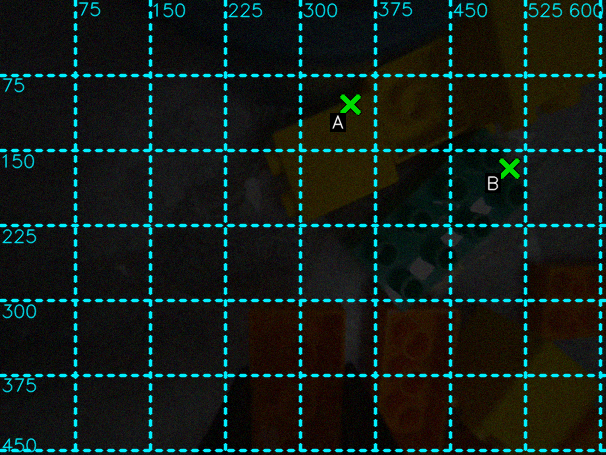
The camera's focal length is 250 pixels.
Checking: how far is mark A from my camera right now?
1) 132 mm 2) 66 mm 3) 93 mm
3
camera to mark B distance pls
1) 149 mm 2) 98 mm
2
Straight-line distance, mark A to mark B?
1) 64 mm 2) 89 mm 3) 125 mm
1
